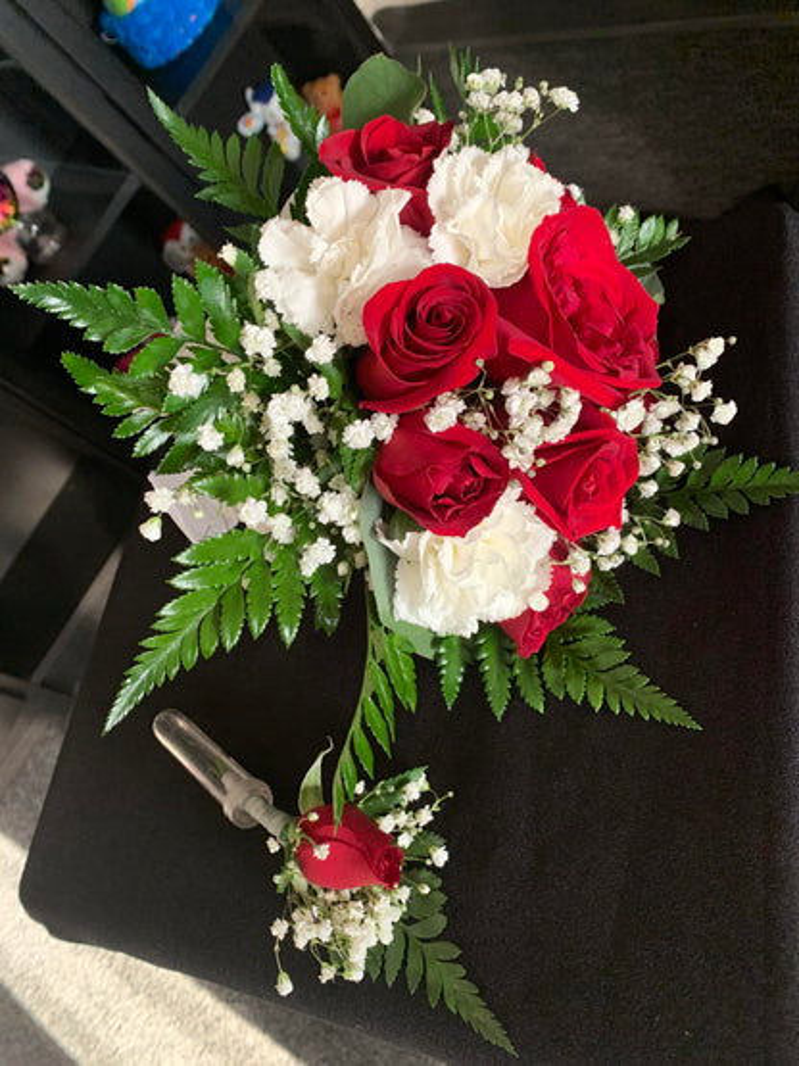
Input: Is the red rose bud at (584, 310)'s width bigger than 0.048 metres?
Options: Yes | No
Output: Yes
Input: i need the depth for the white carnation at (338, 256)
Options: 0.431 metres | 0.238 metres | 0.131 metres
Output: 0.431 metres
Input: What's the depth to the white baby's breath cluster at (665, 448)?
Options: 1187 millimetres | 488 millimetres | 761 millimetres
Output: 488 millimetres
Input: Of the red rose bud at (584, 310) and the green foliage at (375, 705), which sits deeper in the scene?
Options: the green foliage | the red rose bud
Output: the green foliage
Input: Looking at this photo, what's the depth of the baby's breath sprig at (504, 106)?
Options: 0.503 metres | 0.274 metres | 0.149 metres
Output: 0.503 metres
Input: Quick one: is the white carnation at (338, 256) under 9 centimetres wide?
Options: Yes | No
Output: Yes
